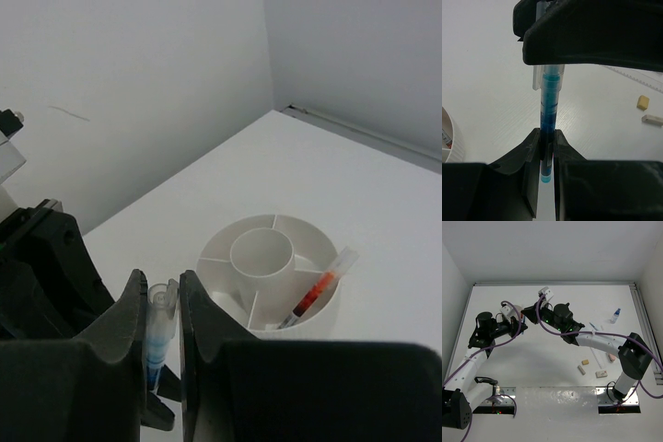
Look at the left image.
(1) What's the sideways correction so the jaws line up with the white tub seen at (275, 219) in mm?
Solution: 124mm to the right, approximately.
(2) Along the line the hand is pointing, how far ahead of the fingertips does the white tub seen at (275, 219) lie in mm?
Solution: Approximately 192mm.
